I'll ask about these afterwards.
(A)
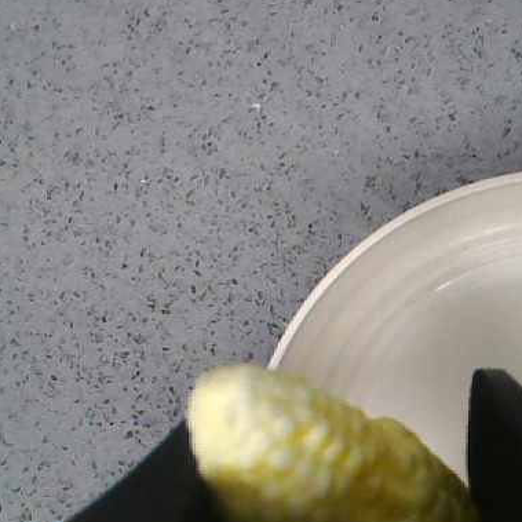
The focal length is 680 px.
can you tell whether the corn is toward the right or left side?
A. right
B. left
A.

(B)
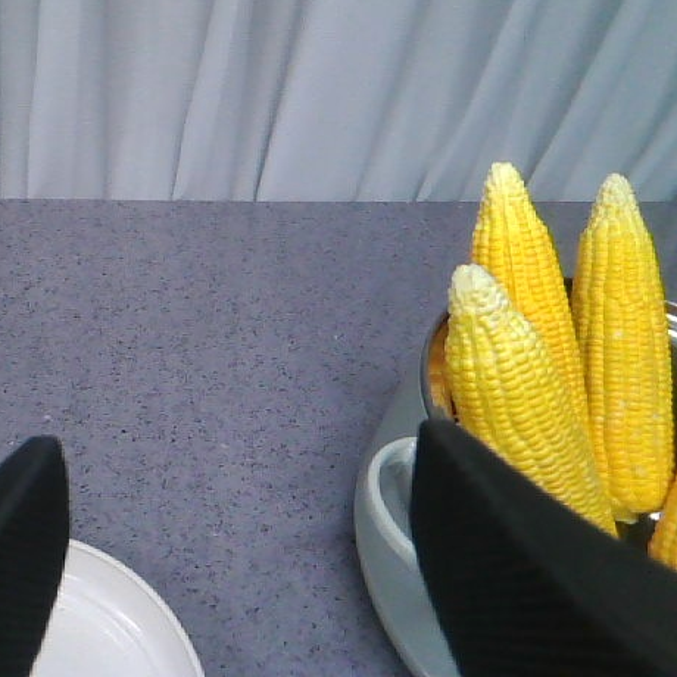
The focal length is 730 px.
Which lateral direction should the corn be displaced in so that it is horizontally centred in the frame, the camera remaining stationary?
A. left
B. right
A.

